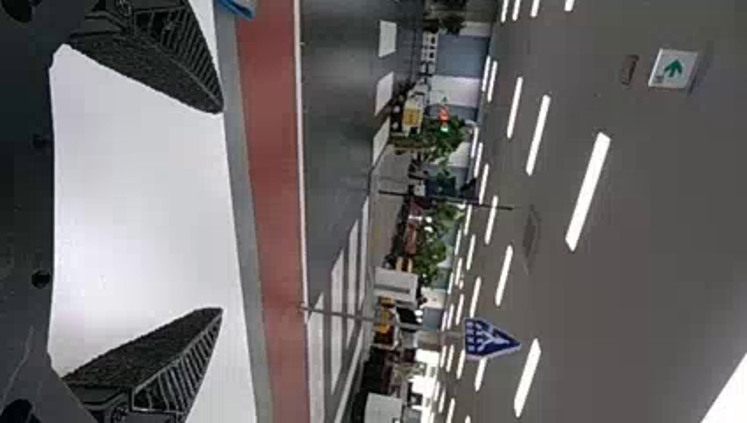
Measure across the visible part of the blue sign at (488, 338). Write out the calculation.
Physical size ~ 43.1 cm
Edge pixels: (465, 338), (515, 338)
Size in pixels = 515 - 465 = 50 px
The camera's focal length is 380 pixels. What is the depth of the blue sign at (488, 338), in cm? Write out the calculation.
Distance from the camera = focal length * physical size / size in pixels = 380 * 43.1 / 50 = 327.6 cm
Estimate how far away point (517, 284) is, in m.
6.432
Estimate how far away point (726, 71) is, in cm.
224.3
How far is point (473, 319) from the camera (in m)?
3.580
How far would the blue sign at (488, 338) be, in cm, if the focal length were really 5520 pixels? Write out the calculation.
Distance from the camera = focal length * physical size / size in pixels = 5520 * 43.1 / 50 = 4758.2 cm
